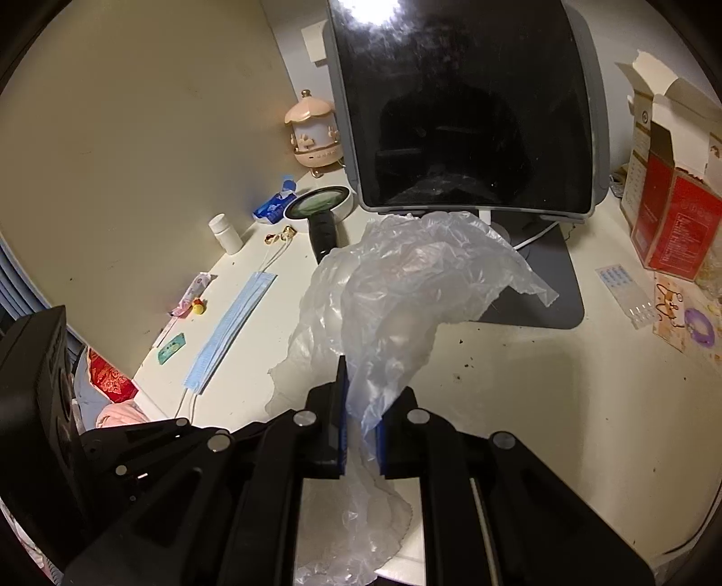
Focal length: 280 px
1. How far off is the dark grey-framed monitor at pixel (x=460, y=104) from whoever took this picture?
~0.167 m
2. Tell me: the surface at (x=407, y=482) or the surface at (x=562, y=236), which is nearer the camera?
the surface at (x=407, y=482)
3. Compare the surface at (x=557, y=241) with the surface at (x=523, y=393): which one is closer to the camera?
the surface at (x=523, y=393)
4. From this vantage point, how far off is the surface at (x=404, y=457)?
~0.067 m
